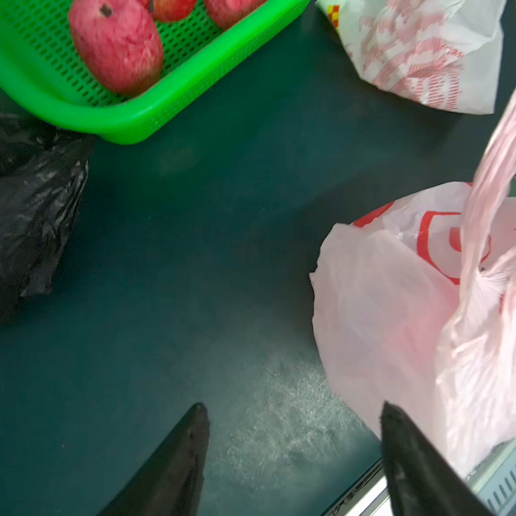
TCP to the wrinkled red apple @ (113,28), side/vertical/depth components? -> I can touch the wrinkled red apple @ (113,28) with my fingertips by moving 15.0 cm to the left, 13.6 cm up and 23.4 cm forward.
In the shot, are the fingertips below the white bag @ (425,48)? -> Yes.
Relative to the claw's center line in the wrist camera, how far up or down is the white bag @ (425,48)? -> The vertical component of the white bag @ (425,48)'s offset from the gripper axis, in the wrist image, is 13.5 cm up.
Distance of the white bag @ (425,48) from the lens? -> Seen from the camera, the white bag @ (425,48) lies at a depth of 33.5 cm.
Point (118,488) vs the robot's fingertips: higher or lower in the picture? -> In the picture, point (118,488) appears lower than the robot's fingertips.
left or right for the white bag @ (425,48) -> The white bag @ (425,48) lies to the gripper's right.
